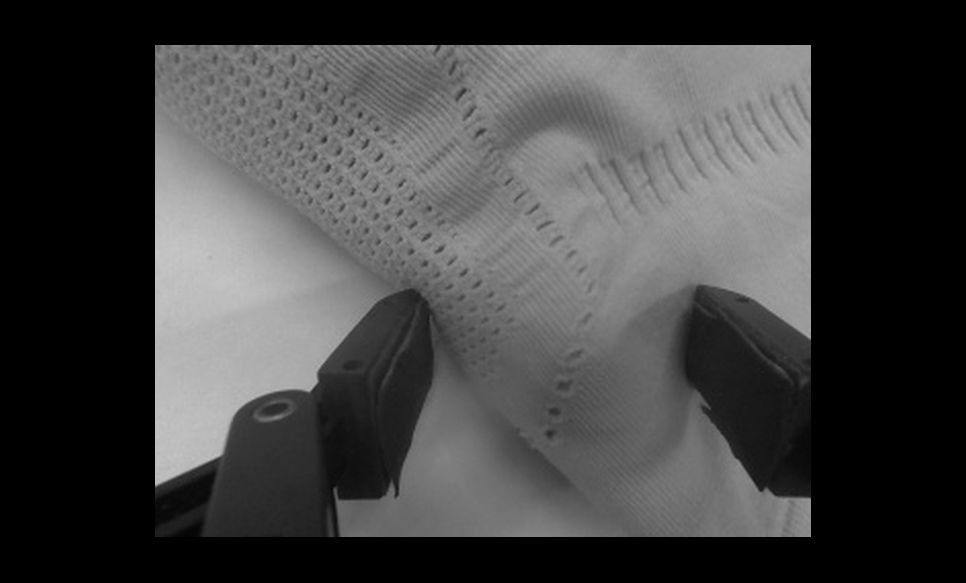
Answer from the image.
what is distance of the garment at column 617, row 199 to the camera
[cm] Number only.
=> 9.0
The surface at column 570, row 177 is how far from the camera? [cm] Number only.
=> 8.6
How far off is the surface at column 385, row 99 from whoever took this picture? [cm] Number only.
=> 8.2
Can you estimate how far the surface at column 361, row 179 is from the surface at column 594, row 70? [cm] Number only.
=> 5.0
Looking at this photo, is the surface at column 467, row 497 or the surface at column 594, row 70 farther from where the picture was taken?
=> surface at column 467, row 497
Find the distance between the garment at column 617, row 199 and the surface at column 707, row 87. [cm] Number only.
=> 4.2
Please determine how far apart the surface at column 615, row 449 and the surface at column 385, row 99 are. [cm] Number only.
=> 8.1
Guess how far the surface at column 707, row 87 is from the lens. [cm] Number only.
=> 10.2
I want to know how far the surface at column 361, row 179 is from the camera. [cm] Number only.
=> 8.6
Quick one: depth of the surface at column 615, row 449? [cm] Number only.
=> 8.8
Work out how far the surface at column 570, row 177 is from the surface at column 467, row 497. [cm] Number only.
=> 7.9
